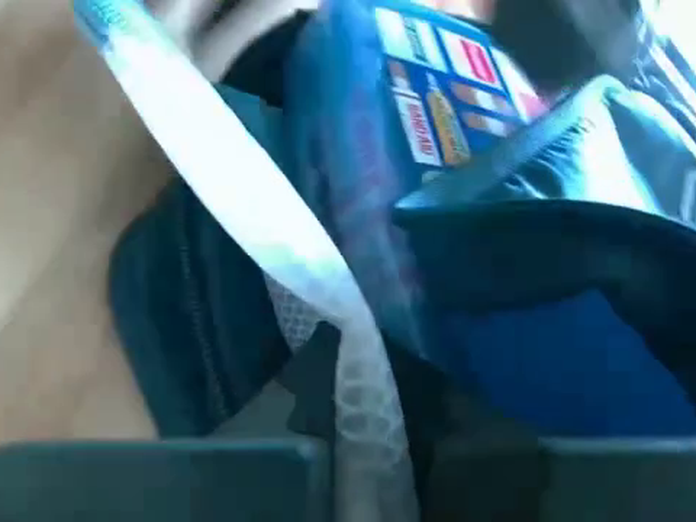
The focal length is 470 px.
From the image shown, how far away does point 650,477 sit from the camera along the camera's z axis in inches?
1.44

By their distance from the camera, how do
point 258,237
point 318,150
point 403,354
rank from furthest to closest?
1. point 318,150
2. point 258,237
3. point 403,354

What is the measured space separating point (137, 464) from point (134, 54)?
11.0 centimetres

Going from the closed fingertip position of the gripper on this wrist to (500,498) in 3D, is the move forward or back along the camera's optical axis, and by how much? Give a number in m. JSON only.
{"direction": "back", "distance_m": 0.067}

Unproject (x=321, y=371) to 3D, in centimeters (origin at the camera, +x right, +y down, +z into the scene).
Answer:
(-0.5, 1.8, 7.7)

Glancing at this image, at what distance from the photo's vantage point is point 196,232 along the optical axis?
143mm

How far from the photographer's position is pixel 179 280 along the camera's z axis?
0.460 feet

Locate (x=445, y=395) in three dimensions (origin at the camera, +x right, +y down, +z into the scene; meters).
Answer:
(0.014, 0.020, 0.070)

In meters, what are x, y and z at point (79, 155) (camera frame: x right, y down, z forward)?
(-0.084, -0.033, 0.140)

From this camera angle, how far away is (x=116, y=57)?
0.111 metres

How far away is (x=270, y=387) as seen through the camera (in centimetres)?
7.1

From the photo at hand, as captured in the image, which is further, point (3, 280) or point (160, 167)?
point (160, 167)

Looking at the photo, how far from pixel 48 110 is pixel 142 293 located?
0.064 metres

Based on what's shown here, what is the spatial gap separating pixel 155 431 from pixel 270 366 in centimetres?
4.1

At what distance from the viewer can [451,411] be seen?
6.6 cm

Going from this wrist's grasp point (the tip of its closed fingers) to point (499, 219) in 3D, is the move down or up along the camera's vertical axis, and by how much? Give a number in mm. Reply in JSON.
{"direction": "up", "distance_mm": 31}

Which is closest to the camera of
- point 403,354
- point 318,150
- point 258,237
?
point 403,354

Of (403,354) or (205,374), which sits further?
(205,374)

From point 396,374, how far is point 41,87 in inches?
5.47

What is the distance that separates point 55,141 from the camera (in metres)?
0.136

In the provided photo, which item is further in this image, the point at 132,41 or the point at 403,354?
the point at 132,41

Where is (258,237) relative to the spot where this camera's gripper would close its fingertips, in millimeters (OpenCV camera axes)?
(-22, -25, 0)

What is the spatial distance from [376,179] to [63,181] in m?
0.095

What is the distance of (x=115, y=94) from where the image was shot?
151 millimetres

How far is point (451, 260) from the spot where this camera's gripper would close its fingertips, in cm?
4.3

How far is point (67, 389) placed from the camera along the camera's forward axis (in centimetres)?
12.4
